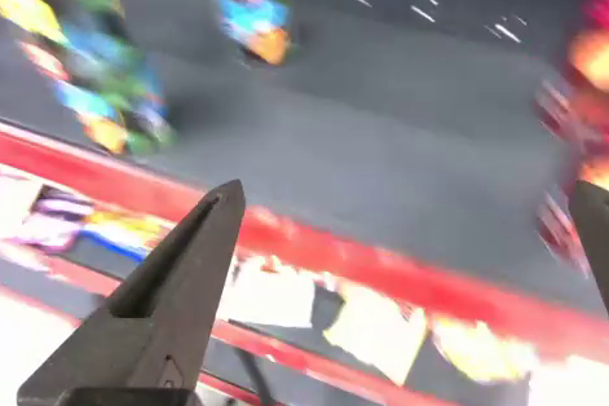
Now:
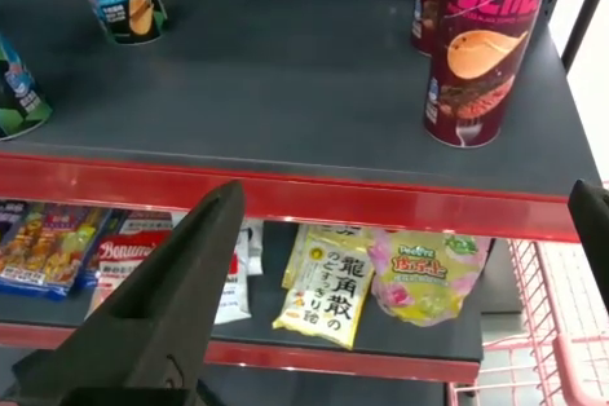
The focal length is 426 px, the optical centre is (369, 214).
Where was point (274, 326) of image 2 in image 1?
[329, 340]
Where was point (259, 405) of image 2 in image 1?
[299, 393]
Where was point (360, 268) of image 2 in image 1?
hidden
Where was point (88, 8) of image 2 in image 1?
[222, 14]
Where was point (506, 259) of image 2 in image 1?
hidden
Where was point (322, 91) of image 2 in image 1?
[436, 159]
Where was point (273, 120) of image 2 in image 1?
[380, 187]
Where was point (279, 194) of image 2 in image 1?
[372, 274]
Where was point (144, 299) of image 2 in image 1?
on the gripper
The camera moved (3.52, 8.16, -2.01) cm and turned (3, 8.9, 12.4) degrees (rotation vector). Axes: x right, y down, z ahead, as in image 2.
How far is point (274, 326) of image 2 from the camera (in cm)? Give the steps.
Match in image 1: (329, 340)
Lens distortion: small
With the camera's turn undone = (329, 340) rotated by (-3, -8.9, -12.4) degrees = (292, 381)
Parallax in y = 381 − 326 = 55 px
Pixels from centre = 381 − 214 = 167 px
Depth = (focal length × move down − pixels from centre × move ahead) / parallax = (426 × 8.16 − 167 × (-2.01)) / 55 = (3476.16 − (-335.67)) / 55 = 3811.83 / 55 = 69.3 cm
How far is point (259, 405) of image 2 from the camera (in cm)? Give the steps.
Match in image 1: (299, 393)
Lens distortion: small
With the camera's turn undone = (299, 393) rotated by (-3, -8.9, -12.4) degrees = (272, 445)
Parallax in y = 445 − 405 = 40 px
Pixels from centre = 445 − 214 = 231 px
Depth = (focal length × move down − pixels from centre × move ahead) / parallax = (426 × 8.16 − 231 × (-2.01)) / 40 = (3476.16 − (-464.31)) / 40 = 3940.47 / 40 = 98.5 cm
